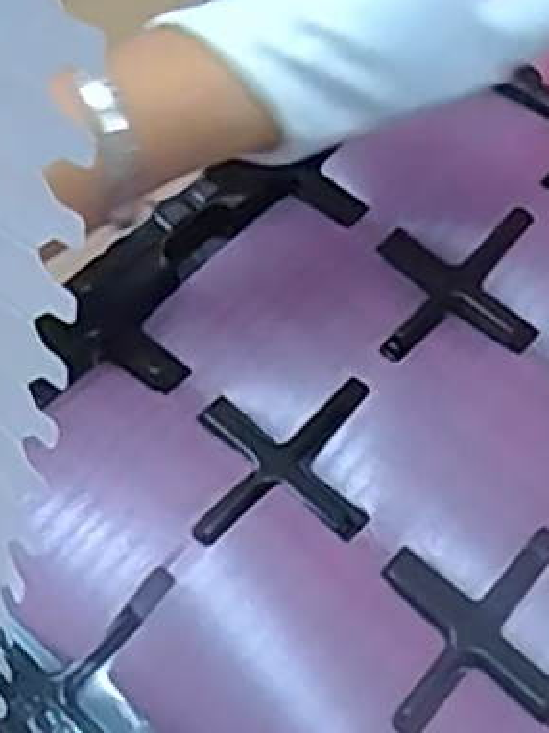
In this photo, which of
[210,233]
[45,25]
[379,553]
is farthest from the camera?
[210,233]

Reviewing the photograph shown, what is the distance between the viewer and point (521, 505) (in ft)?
1.303

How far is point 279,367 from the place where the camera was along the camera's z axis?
41.3 centimetres

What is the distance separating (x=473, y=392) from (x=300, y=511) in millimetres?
84

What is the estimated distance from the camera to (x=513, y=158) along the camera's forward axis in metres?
0.463

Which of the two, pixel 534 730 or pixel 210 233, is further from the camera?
pixel 210 233

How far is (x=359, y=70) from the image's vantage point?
1.105ft

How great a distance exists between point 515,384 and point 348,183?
10.6cm

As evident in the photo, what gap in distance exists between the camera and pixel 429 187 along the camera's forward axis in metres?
0.458

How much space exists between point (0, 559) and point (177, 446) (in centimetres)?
10.4

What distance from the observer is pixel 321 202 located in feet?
1.501

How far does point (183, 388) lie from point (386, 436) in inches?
2.89

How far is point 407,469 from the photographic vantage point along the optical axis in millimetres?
399

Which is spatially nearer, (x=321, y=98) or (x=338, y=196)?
(x=321, y=98)

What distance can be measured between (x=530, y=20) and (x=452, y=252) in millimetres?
114

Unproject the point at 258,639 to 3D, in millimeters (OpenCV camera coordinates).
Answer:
(-5, 82, 354)

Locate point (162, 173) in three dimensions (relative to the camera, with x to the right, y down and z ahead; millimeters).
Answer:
(-35, -61, 350)

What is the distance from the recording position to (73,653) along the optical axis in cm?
35.6

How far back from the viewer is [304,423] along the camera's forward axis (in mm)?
404

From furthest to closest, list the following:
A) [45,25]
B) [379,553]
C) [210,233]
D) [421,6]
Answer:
[210,233], [379,553], [421,6], [45,25]

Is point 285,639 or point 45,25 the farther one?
point 285,639

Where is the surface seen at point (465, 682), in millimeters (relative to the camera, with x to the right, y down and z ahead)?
(57, 95, 361)

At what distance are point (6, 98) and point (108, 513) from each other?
200mm
